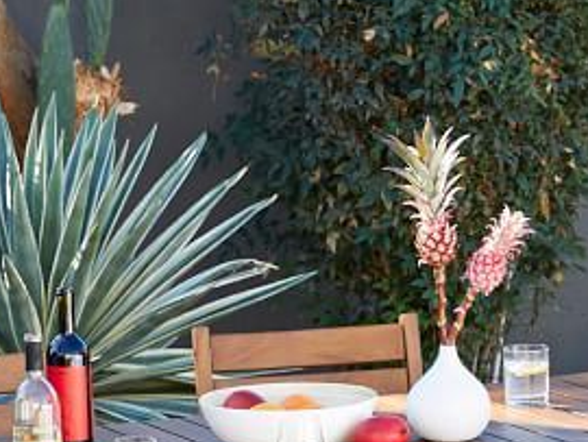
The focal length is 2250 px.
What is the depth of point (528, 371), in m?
4.359
